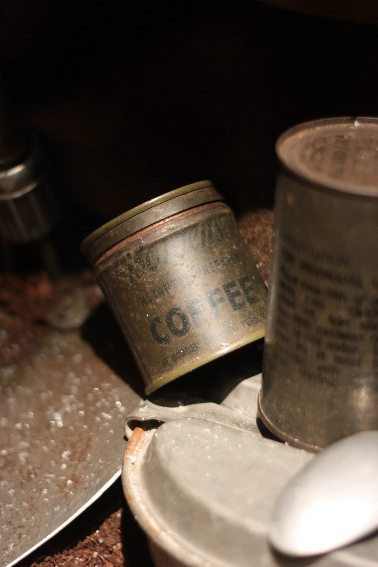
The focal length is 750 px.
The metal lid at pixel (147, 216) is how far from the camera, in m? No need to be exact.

0.32 m.

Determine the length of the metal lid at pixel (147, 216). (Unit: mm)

63 mm.

